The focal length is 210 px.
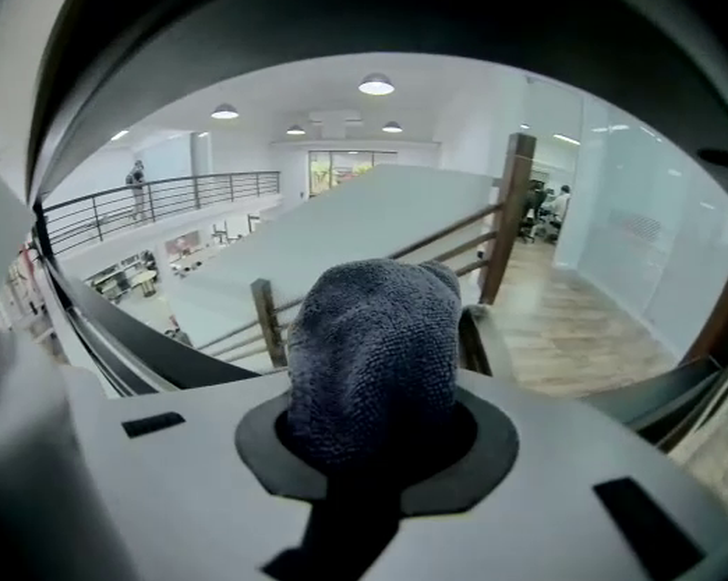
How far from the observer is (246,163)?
562.0 centimetres

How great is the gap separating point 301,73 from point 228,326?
16.227 feet

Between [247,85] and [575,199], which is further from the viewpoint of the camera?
[247,85]

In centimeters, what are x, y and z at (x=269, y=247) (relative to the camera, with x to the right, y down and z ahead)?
(-85.1, -37.0, 180.1)

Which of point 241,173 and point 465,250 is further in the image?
point 241,173

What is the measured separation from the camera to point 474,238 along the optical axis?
1337mm

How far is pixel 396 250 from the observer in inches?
60.90

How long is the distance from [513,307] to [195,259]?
6791 millimetres

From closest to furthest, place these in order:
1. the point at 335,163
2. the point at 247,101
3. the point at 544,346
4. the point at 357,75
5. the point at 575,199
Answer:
the point at 544,346, the point at 575,199, the point at 357,75, the point at 247,101, the point at 335,163

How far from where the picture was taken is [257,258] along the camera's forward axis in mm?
1892

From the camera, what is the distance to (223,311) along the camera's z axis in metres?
2.387

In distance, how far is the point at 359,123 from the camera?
4.825 meters

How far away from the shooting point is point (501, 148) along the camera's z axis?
164.5cm

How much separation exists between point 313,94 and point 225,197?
152.89 inches

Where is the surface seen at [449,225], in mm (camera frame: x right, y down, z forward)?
(605, -457, 1358)

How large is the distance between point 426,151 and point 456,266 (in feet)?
19.615

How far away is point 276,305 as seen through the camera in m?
2.107
